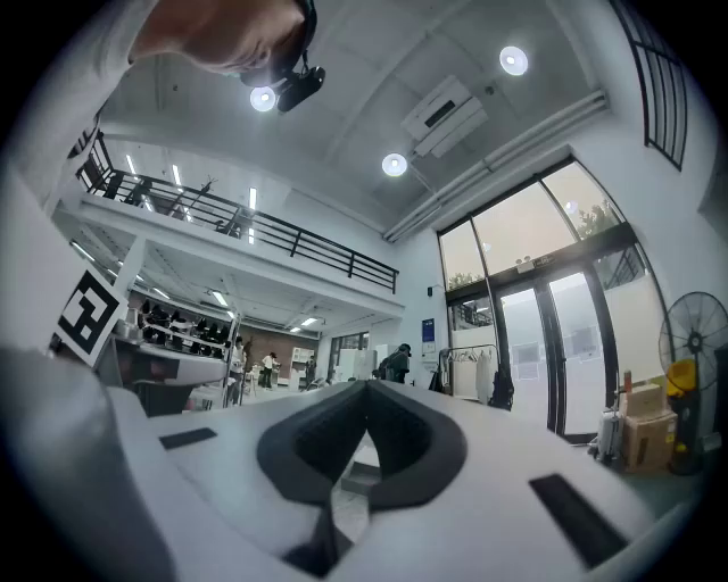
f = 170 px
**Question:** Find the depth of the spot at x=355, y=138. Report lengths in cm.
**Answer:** 311.5

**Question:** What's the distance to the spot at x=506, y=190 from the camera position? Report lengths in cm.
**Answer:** 268.7

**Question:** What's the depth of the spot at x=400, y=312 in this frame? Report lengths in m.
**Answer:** 4.004

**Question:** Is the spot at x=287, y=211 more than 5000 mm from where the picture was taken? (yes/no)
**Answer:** no

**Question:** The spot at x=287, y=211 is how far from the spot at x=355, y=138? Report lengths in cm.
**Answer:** 233.1

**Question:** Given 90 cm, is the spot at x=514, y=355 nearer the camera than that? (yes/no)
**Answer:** no

